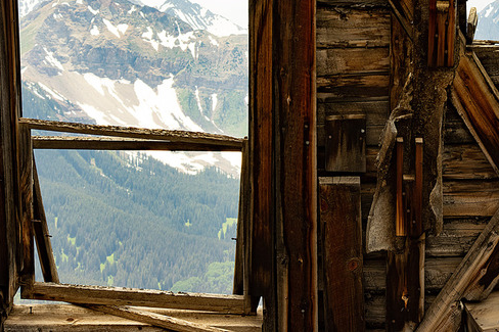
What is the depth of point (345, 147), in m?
8.45
